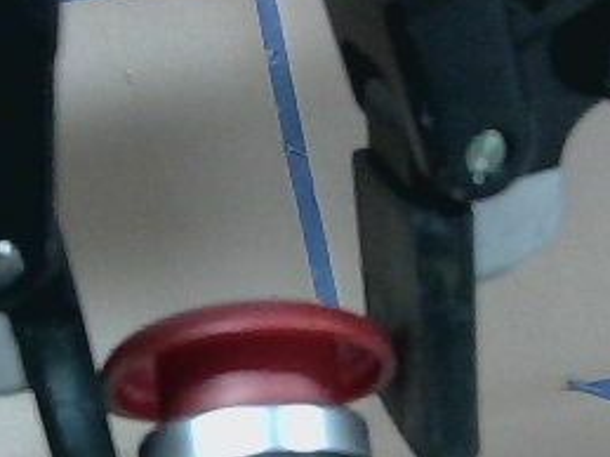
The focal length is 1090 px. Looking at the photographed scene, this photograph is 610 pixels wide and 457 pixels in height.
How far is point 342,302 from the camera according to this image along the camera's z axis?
51.0 centimetres

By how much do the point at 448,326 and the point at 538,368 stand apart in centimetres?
39.1

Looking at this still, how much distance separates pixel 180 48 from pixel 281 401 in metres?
0.42

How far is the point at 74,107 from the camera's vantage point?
0.54 m

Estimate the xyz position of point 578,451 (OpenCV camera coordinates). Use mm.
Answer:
(124, 101, 493)

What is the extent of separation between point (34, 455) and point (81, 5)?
225mm

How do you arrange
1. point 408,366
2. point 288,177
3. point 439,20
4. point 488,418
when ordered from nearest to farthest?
point 439,20, point 408,366, point 488,418, point 288,177

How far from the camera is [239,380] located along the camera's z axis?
145 mm

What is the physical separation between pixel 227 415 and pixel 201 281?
371 millimetres

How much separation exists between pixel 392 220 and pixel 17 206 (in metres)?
0.04

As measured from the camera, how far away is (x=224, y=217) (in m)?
0.52

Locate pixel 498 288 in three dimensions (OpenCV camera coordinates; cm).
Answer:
(9.0, 2.9, 51.6)

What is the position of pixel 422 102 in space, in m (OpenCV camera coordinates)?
(0.012, -0.013, 0.113)

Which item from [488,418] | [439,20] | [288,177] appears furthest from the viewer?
[288,177]

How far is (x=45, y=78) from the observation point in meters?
0.11

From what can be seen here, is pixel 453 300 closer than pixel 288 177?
Yes

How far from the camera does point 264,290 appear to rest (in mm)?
511

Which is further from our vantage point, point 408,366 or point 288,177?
point 288,177

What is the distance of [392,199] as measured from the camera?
0.13m

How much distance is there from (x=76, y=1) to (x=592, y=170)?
0.877 feet

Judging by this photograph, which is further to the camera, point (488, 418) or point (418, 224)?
point (488, 418)

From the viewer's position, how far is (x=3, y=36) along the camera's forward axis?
0.10 m

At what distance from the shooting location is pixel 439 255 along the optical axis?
0.12 metres
